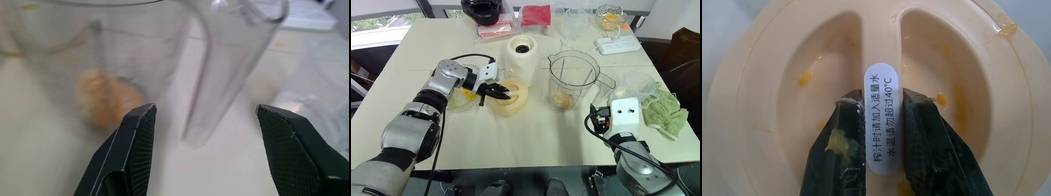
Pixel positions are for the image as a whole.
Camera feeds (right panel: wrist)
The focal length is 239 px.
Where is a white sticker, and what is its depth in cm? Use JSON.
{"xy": [882, 116], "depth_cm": 9.0}
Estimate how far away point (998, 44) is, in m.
0.107
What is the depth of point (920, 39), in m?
0.119
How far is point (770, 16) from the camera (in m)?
0.111
